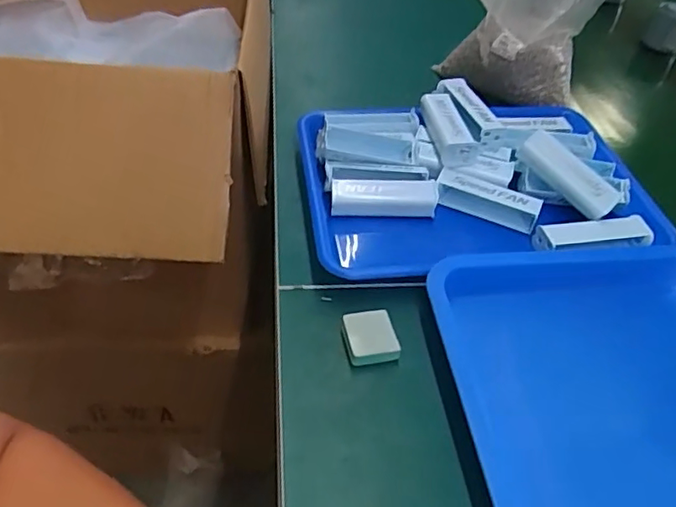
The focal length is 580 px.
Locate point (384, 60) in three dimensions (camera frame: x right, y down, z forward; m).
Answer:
(0.111, -0.464, 1.386)

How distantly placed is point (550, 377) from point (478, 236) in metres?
0.147

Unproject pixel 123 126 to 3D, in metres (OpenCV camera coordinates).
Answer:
(-0.197, -0.117, 0.532)

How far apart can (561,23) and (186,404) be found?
0.756 metres

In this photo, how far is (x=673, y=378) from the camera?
1.715ft

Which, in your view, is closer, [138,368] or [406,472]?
[406,472]

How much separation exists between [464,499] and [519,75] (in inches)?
19.70

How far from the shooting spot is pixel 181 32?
2.482 ft

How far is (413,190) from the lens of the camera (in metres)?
0.557

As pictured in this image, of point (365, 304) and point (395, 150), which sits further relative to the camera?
point (395, 150)

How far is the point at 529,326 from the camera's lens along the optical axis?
50.8cm

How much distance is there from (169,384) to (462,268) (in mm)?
573

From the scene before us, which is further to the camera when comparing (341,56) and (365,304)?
(341,56)

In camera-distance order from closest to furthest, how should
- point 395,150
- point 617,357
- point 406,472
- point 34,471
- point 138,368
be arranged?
point 34,471 → point 406,472 → point 617,357 → point 395,150 → point 138,368

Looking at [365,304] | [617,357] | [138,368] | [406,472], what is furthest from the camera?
[138,368]

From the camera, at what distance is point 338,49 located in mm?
1388

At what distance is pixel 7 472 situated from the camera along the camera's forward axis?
30.5cm

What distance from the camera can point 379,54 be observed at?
1.381 metres

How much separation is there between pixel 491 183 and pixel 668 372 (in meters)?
0.236

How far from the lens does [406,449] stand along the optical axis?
15.42 inches

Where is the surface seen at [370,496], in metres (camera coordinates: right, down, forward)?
(0.021, 0.155, 0.368)

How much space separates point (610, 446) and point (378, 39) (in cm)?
110.3

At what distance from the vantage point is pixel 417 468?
0.381m
